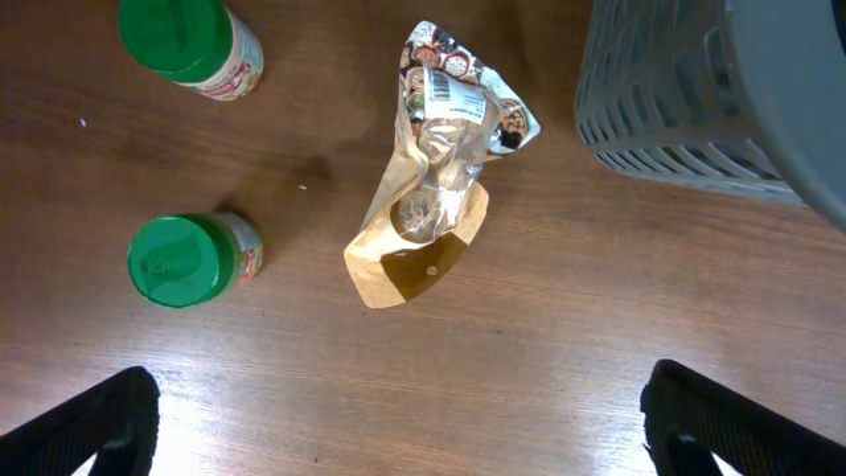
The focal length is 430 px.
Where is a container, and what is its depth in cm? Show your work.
Position in the image: (189, 40)
Edges: (130, 50), (261, 50)
Apparent span = 261 - 130 = 131 px
Physical span: about 9.1 cm
Distance = focal length * physical span / apparent span = 430 * 9.1 / 131 = 29.9 cm
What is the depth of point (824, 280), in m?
0.36
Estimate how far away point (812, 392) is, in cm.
37.3
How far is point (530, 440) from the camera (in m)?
0.39
